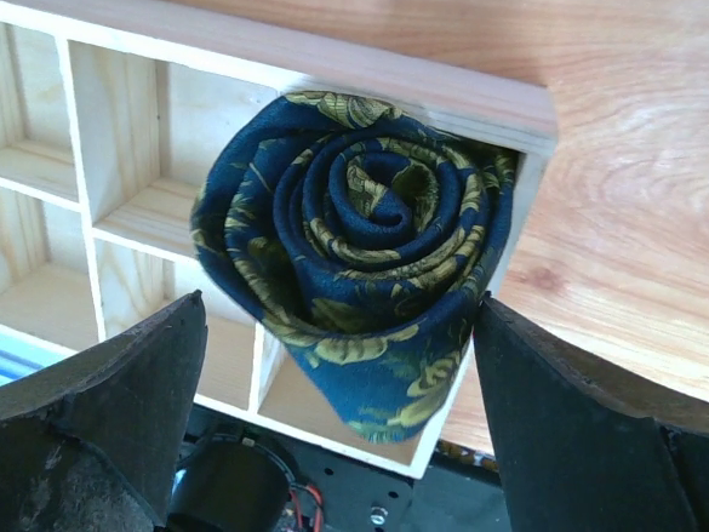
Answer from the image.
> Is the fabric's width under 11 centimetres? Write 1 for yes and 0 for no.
1
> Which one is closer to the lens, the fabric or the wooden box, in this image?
The fabric.
